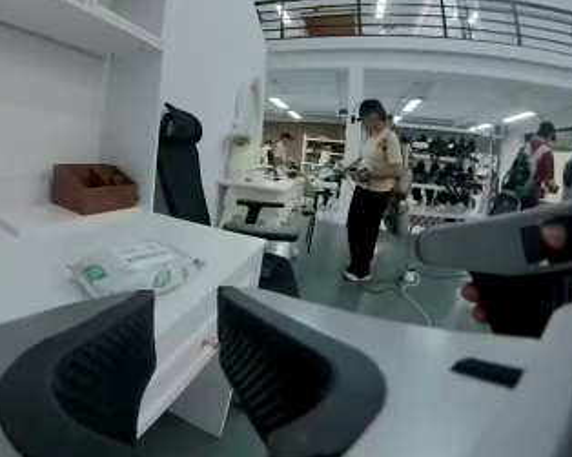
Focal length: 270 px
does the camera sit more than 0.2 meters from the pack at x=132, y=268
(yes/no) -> yes
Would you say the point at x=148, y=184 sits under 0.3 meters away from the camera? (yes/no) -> no
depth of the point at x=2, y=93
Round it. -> about 36 centimeters
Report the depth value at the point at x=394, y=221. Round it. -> about 257 centimeters
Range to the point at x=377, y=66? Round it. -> about 374 centimeters
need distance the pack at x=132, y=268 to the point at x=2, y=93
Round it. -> about 58 centimeters
